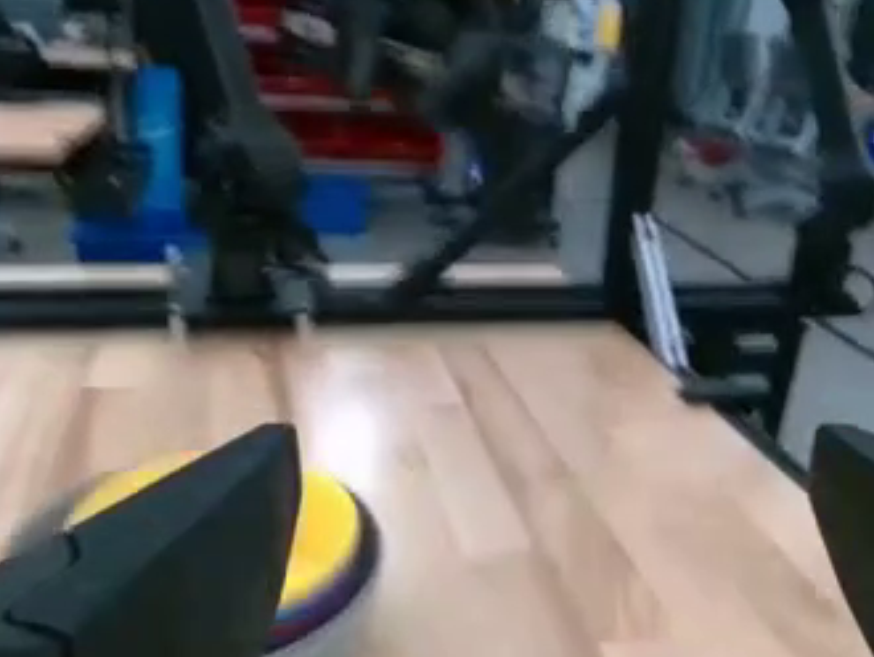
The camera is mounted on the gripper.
Viewed through the wrist-mounted camera, the yellow bowl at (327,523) is displaced vertically from the gripper's boresight by 16.1 cm down.
In the photo, the yellow bowl is found to the left of the gripper.
The yellow bowl lies at roughly 38.4 cm from the camera.
